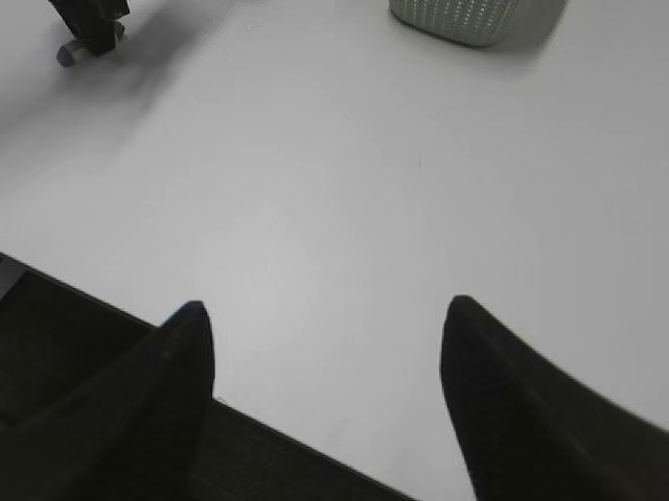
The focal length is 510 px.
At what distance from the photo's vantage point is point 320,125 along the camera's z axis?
0.441m

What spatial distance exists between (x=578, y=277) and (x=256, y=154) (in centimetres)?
26.5

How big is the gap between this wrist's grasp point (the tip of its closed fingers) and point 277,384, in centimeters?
22.4

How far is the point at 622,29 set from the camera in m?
0.522

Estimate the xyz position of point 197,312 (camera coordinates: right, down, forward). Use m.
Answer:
(-0.029, 0.017, 0.108)

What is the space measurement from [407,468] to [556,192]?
0.244 meters

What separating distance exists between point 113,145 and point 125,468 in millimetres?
396

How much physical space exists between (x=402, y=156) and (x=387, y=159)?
0.014m

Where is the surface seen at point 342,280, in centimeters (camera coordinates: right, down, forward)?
(0.4, 3.5, 36.7)

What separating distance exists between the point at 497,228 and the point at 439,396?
0.455ft

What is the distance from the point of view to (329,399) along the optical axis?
0.326 metres

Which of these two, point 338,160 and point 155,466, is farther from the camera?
point 338,160

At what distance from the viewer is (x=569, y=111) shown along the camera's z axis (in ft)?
1.515

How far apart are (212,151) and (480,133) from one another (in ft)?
0.748

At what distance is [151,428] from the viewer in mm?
82

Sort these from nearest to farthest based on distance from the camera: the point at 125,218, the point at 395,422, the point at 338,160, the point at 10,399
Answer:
the point at 395,422
the point at 125,218
the point at 338,160
the point at 10,399

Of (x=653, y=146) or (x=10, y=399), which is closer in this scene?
(x=653, y=146)

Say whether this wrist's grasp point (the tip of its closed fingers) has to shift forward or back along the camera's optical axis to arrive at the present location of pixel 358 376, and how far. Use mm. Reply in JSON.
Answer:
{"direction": "forward", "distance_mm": 212}

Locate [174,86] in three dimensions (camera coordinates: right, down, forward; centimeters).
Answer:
(-14.5, -12.9, 45.8)

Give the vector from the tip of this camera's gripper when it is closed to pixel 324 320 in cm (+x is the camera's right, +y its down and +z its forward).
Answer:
(-0.7, 3.6, 23.0)

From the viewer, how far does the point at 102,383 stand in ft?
0.273

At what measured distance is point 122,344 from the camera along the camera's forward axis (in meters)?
1.079

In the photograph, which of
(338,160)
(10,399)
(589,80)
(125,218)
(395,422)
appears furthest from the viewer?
(10,399)

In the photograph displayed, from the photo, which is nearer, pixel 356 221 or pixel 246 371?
pixel 246 371

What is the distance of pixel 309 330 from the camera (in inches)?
13.69

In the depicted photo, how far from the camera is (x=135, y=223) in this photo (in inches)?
15.15

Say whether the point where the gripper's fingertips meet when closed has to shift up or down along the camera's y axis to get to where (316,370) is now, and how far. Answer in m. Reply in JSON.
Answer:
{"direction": "down", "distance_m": 0.065}
